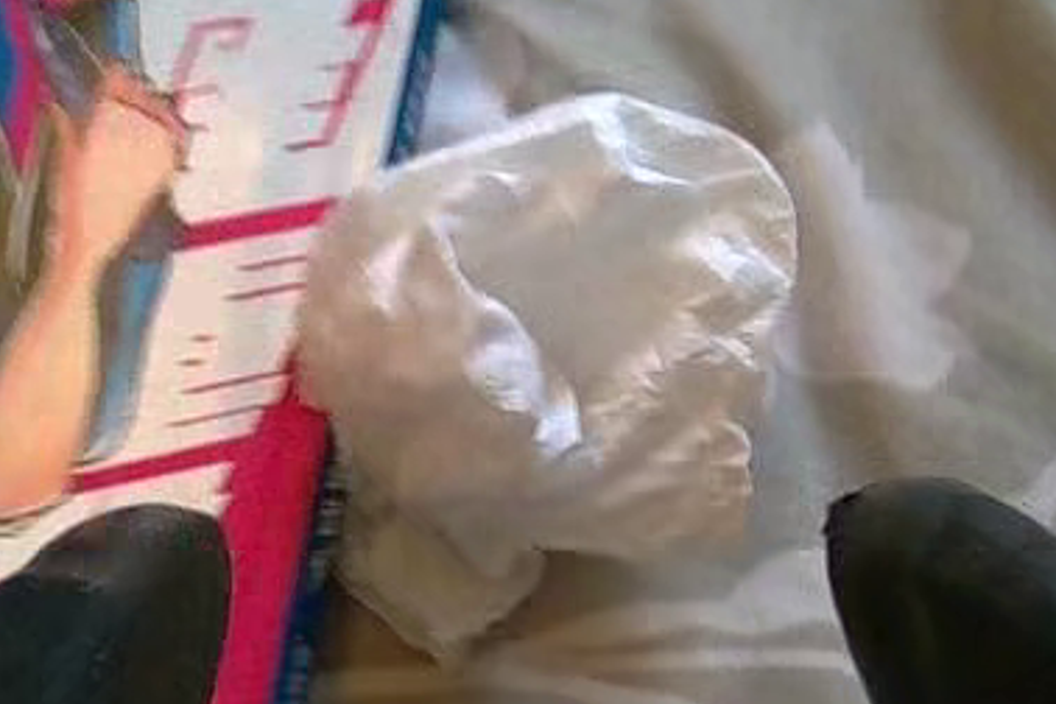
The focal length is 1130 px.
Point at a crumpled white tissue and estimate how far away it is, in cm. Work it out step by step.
Position in the image: (557, 353)
Edges: (339, 448), (794, 264)
Apparent size = sqrt((794 - 339)**2 + (448 - 264)**2) = 491 px
Actual size ~ 5.8 cm
Depth = focal length * actual size / apparent size = 1130 * 5.8 / 491 = 13.3 cm
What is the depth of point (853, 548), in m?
0.10
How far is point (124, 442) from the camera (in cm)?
13.9
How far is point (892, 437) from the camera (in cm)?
15.6
